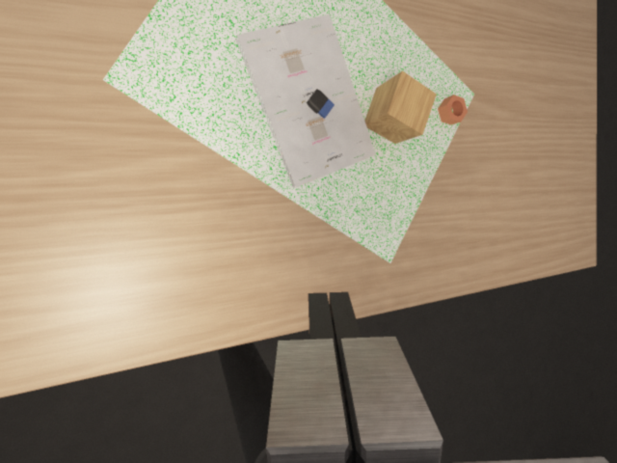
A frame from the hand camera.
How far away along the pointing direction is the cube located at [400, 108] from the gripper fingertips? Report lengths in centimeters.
31.6 cm
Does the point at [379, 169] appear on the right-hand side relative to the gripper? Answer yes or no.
Yes
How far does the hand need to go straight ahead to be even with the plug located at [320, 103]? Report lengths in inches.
12.6 in
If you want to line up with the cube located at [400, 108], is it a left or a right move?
Right
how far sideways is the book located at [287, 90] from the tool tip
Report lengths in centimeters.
3.0 cm left
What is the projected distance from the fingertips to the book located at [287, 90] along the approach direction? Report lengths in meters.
0.323 m
